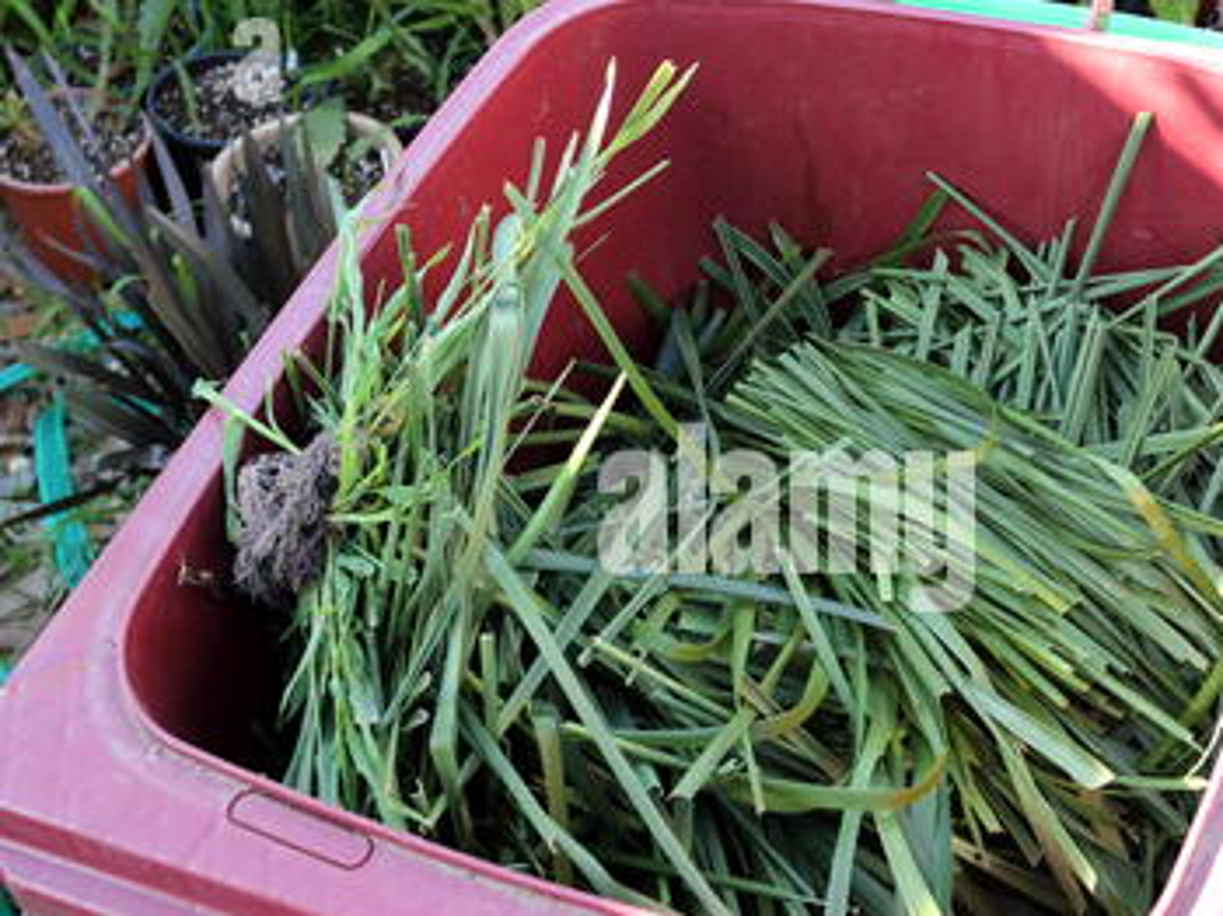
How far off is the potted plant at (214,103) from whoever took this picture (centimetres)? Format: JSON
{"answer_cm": 218.0}
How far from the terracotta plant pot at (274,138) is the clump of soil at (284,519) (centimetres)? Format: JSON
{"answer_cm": 85.6}
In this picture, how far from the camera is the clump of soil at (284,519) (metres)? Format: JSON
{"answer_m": 1.303}
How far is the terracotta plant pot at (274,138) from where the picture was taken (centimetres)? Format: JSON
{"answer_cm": 208.5}
